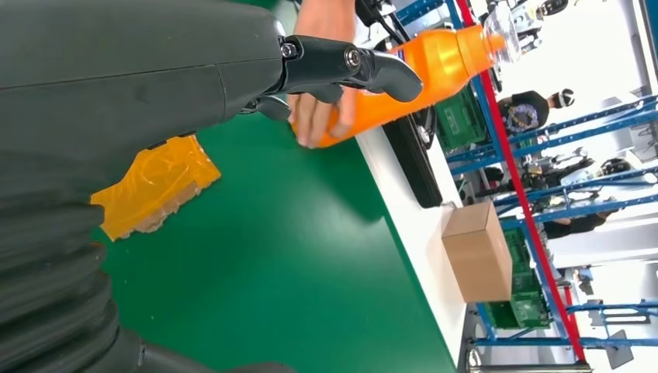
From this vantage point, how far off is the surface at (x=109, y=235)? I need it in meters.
0.239

